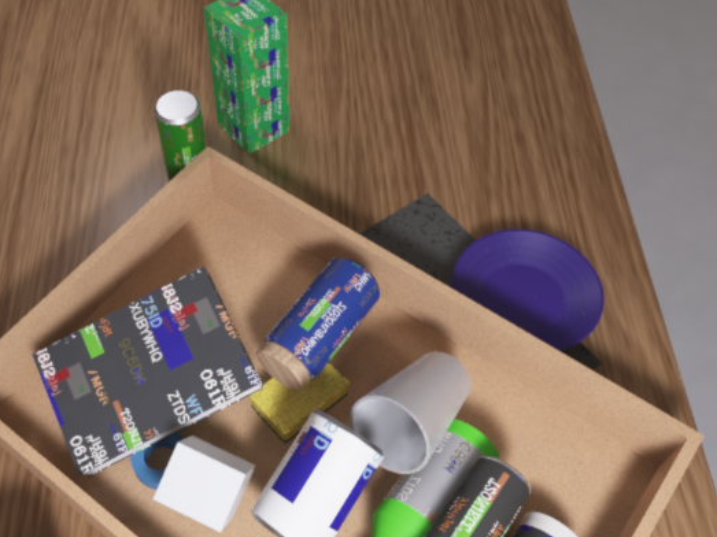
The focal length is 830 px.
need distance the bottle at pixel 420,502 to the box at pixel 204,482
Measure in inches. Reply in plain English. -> The bottle at pixel 420,502 and the box at pixel 204,482 are 7.7 inches apart.
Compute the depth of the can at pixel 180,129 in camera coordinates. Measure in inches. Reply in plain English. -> The distance between the lens and the can at pixel 180,129 is 36.0 inches.
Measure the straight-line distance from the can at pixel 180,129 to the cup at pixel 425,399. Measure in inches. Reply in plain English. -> The 3D distance between the can at pixel 180,129 and the cup at pixel 425,399 comes to 16.3 inches.
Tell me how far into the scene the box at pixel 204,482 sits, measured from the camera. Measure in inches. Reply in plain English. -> The camera is separated from the box at pixel 204,482 by 28.7 inches.
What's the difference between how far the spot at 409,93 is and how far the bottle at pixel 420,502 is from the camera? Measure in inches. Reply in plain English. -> Seen from the camera, the spot at 409,93 lies further off than the bottle at pixel 420,502 by about 15.2 inches.
